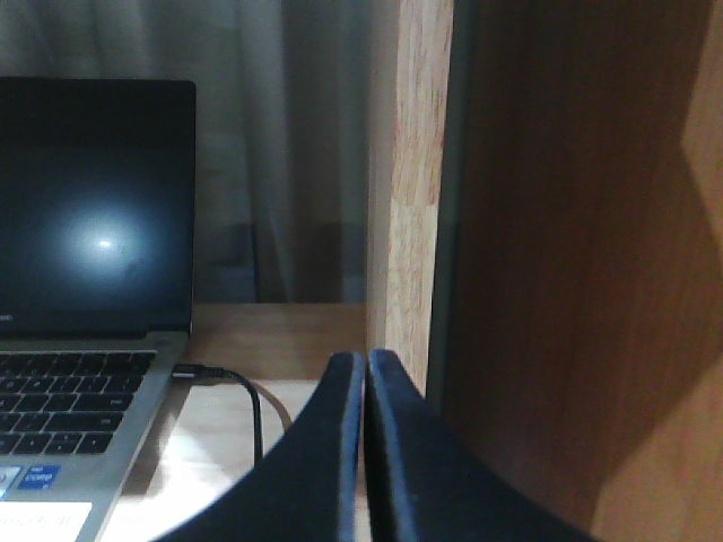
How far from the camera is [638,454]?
1.079ft

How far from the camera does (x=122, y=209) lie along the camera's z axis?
0.470 m

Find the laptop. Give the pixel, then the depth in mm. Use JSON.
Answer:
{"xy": [79, 259], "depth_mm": 468}

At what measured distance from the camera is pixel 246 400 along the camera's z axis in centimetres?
40.4

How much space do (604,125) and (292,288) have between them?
397mm

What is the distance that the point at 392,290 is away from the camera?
0.759 ft

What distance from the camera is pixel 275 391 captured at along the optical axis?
1.376 feet

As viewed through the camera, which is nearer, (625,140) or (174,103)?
(625,140)

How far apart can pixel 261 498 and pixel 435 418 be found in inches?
1.23

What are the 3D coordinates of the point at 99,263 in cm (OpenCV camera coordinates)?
(-22.0, 0.9, 47.2)

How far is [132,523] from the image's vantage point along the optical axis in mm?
302

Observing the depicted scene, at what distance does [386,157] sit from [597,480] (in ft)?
0.906

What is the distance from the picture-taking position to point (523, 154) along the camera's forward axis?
0.473m

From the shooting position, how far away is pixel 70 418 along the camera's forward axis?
365 mm

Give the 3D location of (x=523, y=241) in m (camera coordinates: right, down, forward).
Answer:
(0.136, -0.010, 0.472)

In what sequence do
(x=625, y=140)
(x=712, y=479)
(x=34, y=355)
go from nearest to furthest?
(x=712, y=479) < (x=625, y=140) < (x=34, y=355)

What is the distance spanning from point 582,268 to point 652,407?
0.335 ft

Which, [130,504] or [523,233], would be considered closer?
[130,504]
